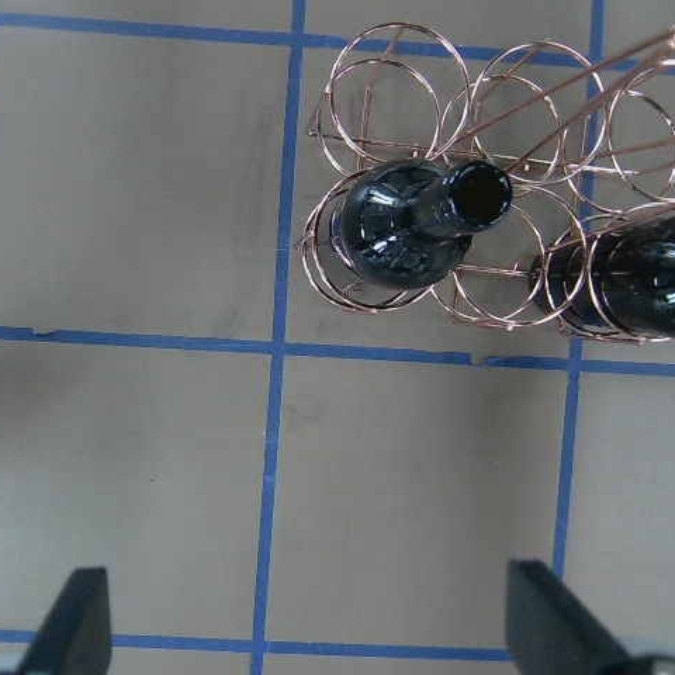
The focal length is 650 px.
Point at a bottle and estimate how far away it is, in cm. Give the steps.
Location: (407, 221)
Opposite edges: (375, 170), (463, 253)
Apparent span = sqrt((463 - 375)**2 + (253 - 170)**2) = 121 px
Physical span ~ 6.4 cm
Depth = focal length * physical span / apparent span = 650 * 6.4 / 121 = 34.4 cm
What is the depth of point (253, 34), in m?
0.499
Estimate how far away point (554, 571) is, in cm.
52.8
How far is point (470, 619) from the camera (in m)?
0.527
